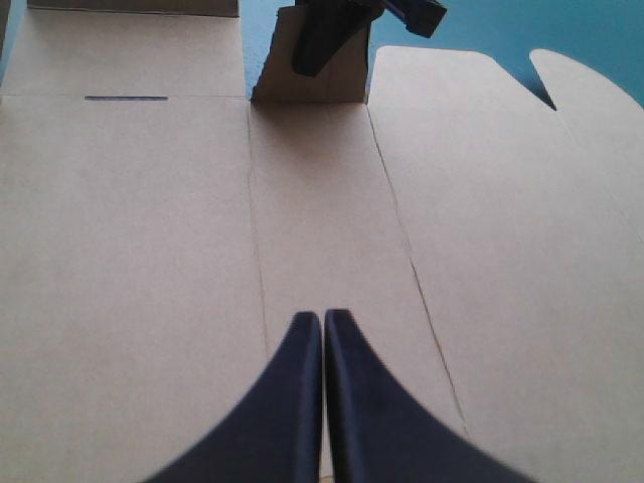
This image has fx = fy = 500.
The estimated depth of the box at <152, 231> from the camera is 33.8 cm.
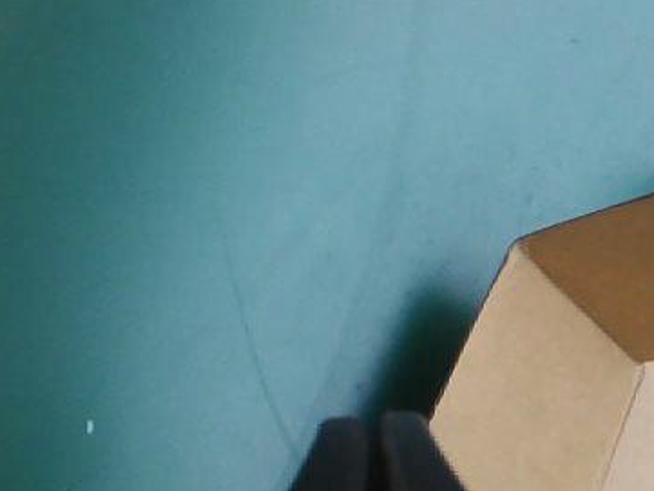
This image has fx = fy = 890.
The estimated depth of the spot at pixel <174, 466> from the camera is 31.6 cm.
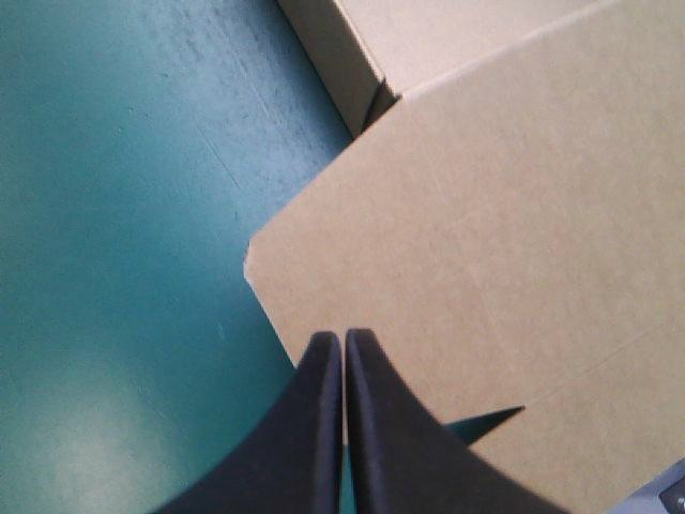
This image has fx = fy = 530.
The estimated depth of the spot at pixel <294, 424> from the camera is 7.9 cm.
